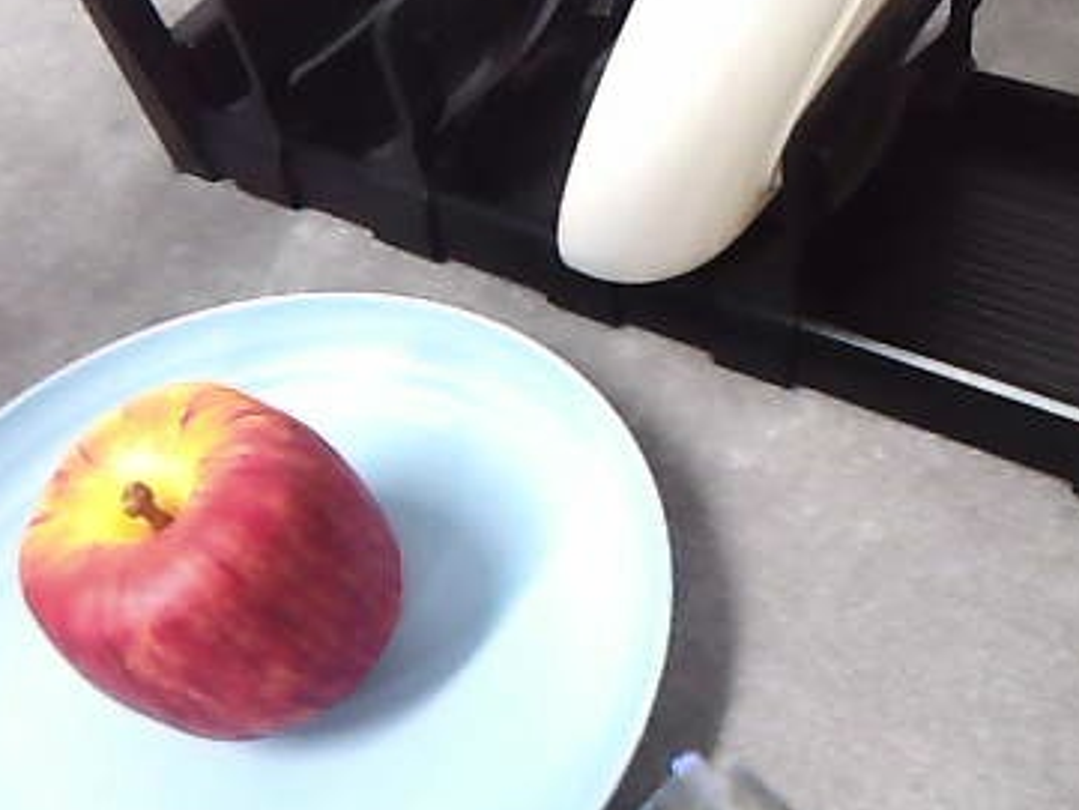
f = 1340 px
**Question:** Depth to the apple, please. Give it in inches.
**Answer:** 10.2 in

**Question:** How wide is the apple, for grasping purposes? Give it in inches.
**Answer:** 2.9 in

